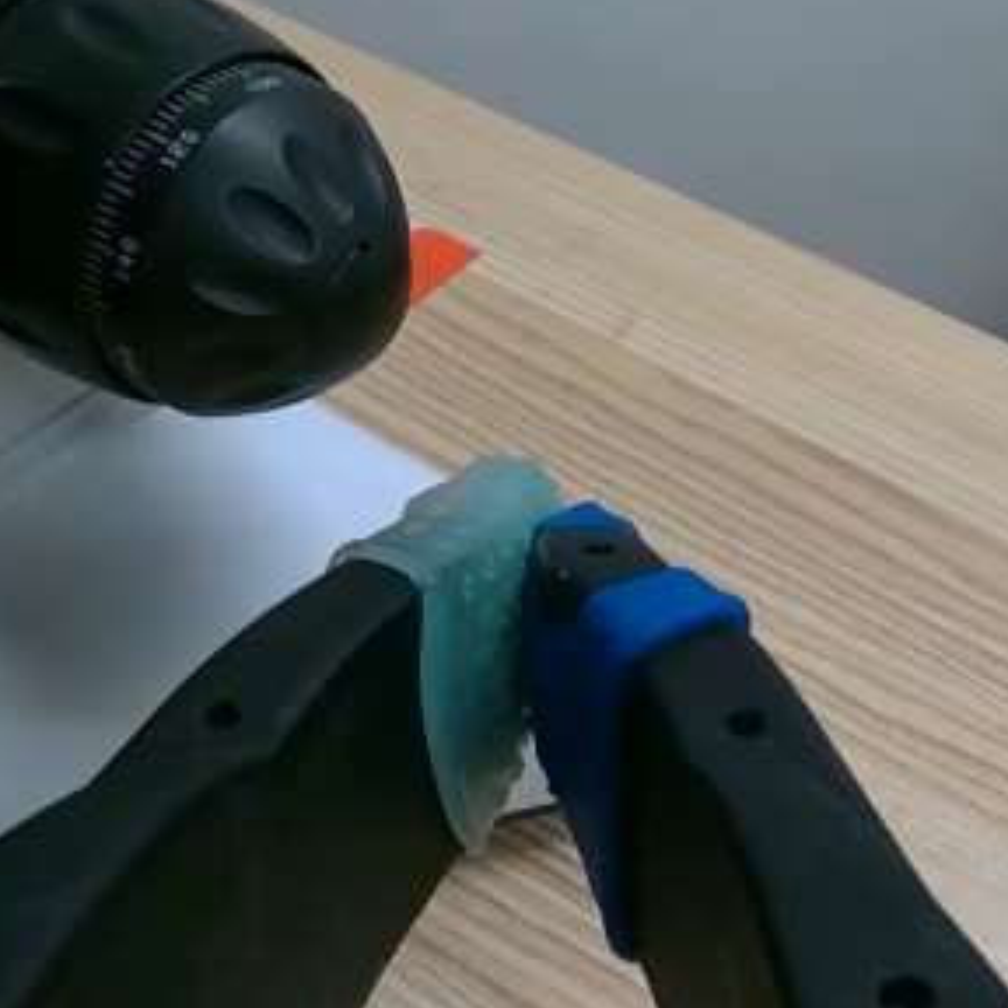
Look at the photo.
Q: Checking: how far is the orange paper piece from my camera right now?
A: About 0.392 m.
